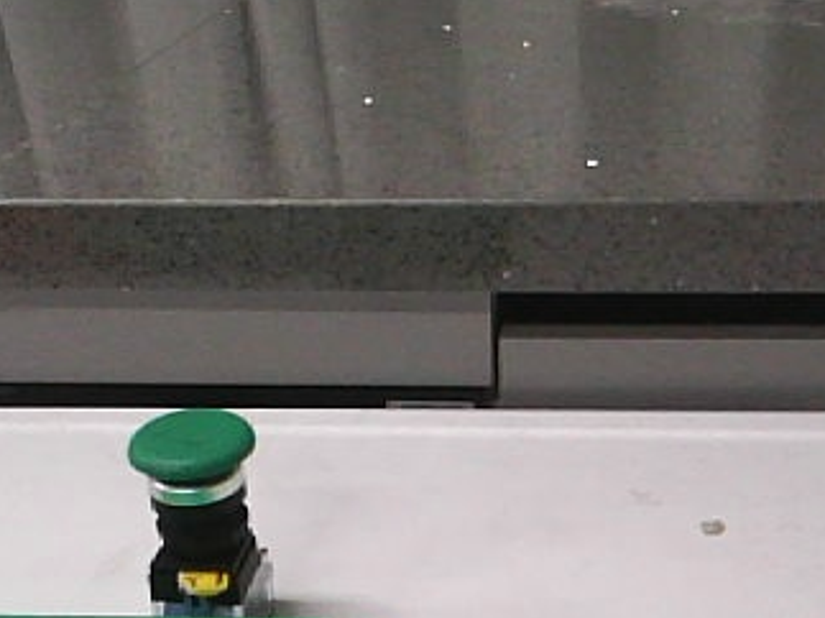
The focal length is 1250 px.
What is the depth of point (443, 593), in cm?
43.7
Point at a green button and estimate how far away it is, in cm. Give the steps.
Location: (190, 448)
Opposite edges: (131, 446), (254, 446)
Size in pixels = 254 - 131 = 123 px
Real size ≈ 3.6 cm
Depth = focal length · real size / size in pixels = 1250 · 3.6 / 123 = 36.6 cm
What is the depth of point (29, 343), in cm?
56.4
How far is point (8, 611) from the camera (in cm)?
43.9
